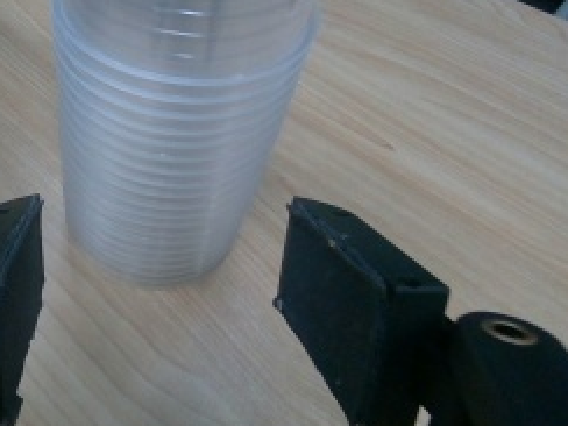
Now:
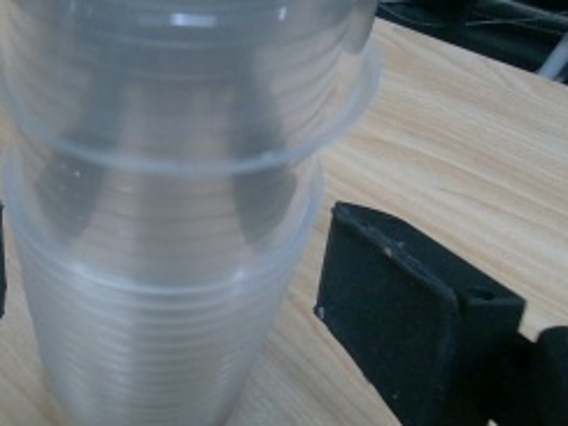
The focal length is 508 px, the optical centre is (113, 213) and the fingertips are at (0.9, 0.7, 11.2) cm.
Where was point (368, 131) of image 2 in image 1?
[362, 47]
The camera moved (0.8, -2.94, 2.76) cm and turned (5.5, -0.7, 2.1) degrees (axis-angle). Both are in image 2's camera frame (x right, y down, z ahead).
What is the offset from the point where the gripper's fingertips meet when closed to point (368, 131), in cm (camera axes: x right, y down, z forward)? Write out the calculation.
In image 1: (362, 47)
Lens distortion: small
With the camera's turn undone = (362, 47) rotated by (-5.5, 0.7, -2.1) degrees = (358, 90)
Shift in y = 90 - 131 = -41 px
Pixels from centre = 90 - 213 = -123 px
Depth = (focal length * move down - pixels from centre * move ahead) / shift = (508 * (-2.94) - (-123) * 2.76) / (-41) = (-1493.52 - (-339.48)) / (-41) = -1154.04 / (-41) = 28.1 cm
Right of the camera ~ 14.3 cm
Down from the camera ~ -4.6 cm
From the fingertips = (right, down, depth) - fingertips = (14.3, -4.6, 28.1) - (0.9, 0.7, 11.2) = (13.4, -5.3, 16.9) cm
Between the fingers? no
